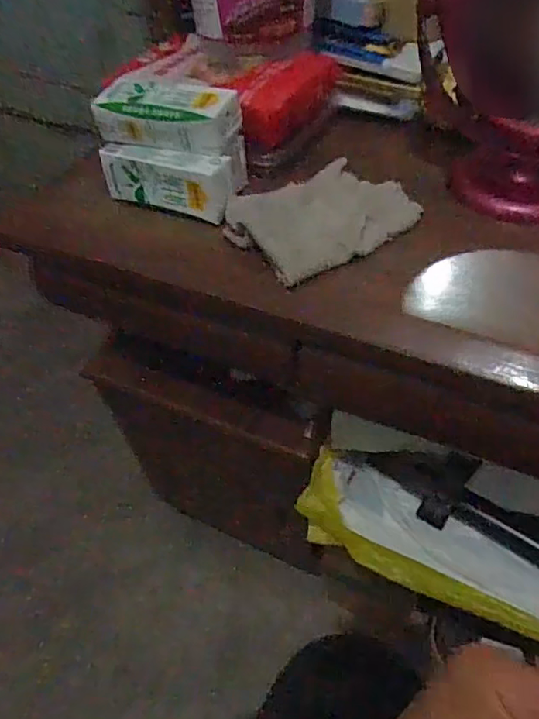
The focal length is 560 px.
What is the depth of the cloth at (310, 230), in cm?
46.9
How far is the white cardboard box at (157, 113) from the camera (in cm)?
48.5
